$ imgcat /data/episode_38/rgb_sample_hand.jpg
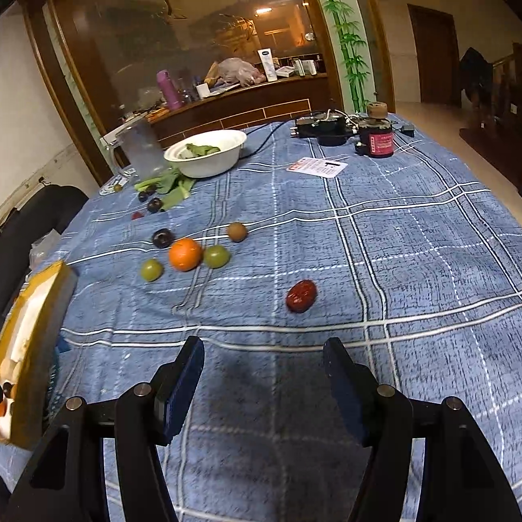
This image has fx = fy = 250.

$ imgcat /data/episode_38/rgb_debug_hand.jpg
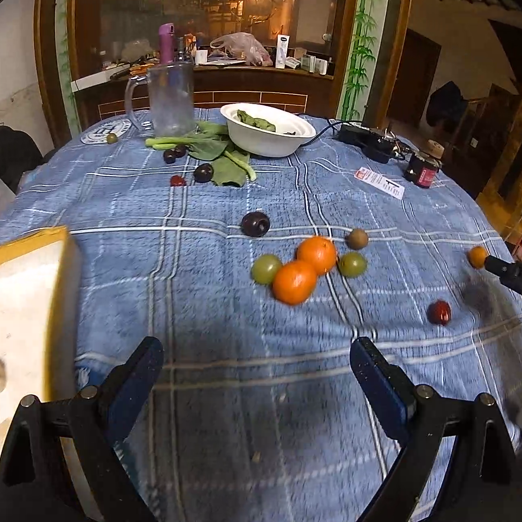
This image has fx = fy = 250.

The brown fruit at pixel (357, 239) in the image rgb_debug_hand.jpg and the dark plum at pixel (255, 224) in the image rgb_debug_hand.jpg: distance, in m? 0.105 m
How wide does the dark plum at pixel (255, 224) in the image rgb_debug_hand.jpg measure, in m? 0.029 m
